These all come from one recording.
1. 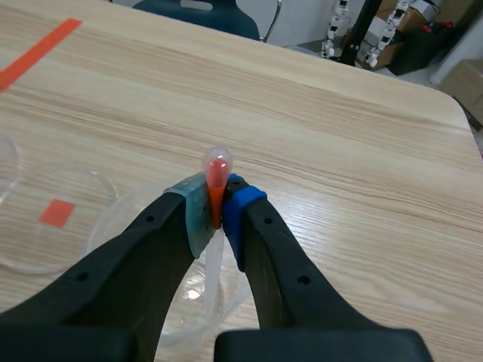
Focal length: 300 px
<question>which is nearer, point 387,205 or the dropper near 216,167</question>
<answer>The dropper near 216,167.</answer>
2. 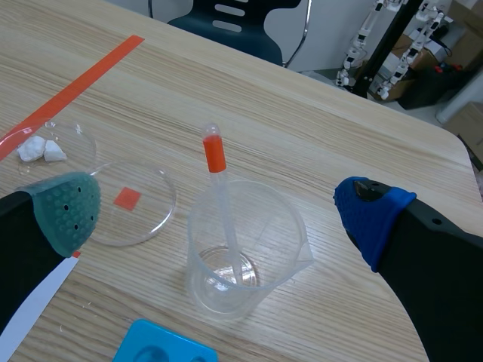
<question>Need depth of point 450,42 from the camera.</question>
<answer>181.1 cm.</answer>
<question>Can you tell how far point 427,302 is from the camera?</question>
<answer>7.4 cm.</answer>
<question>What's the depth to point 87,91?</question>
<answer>35.3 cm.</answer>
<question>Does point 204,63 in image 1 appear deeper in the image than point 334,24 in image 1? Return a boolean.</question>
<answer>False</answer>
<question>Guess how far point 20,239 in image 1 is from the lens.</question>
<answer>21.5 cm.</answer>
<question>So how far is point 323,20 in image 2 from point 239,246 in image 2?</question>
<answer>154.3 cm.</answer>
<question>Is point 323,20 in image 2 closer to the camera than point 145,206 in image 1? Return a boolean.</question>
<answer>False</answer>
